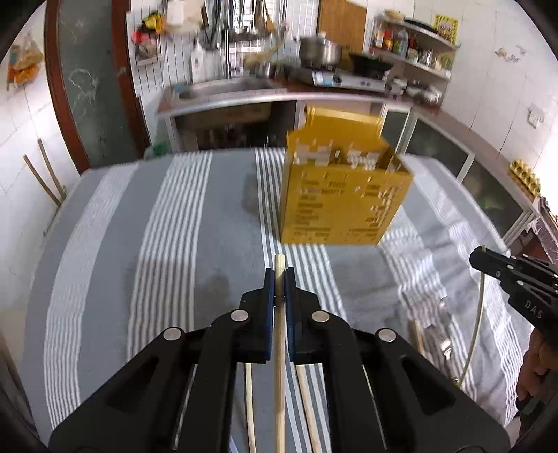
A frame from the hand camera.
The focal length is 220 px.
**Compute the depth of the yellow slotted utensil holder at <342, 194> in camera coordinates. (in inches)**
9.1 inches

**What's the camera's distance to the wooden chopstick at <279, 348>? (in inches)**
4.0 inches

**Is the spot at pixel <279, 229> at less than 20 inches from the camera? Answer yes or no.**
yes

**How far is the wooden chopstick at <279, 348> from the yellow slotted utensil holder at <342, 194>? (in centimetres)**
17.7 centimetres

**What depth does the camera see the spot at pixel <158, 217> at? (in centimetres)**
30.2 centimetres

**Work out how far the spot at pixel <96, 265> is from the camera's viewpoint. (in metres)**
0.232 metres

